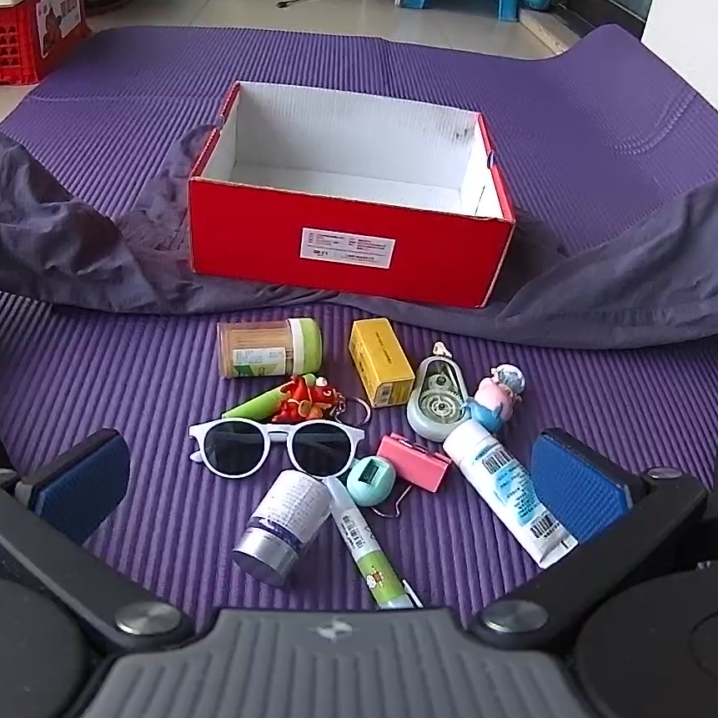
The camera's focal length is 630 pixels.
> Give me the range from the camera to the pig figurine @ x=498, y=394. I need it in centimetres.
The camera is 46.9cm from the pig figurine @ x=498, y=394.
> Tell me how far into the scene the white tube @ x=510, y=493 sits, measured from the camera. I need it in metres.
About 0.407m from the camera.
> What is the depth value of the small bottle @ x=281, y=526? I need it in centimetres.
Around 35.8cm.
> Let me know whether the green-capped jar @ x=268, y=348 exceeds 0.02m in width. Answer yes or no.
yes
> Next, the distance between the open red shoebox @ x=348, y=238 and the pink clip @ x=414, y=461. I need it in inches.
I'd say 8.0in.
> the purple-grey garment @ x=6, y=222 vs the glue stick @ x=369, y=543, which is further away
The purple-grey garment.
